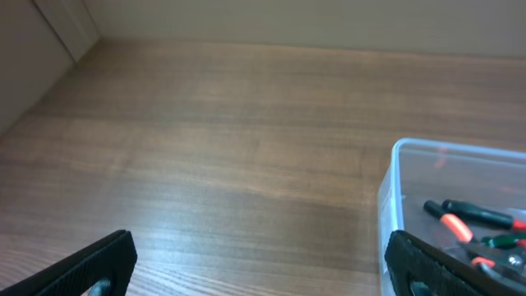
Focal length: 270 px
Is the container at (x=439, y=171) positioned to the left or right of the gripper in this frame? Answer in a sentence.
Relative to my fingers, the container at (x=439, y=171) is on my right.

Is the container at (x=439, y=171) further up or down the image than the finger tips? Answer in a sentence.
In the image, the container at (x=439, y=171) appears further up.

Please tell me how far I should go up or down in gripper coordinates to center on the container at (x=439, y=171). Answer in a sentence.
The up/down offset of the container at (x=439, y=171) from the tool axis, in gripper coordinates, is 4.1in down.

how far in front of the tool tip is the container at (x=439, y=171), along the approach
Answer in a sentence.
The container at (x=439, y=171) lies ahead of the gripper tips, along the gripper axis, by 8.8in.

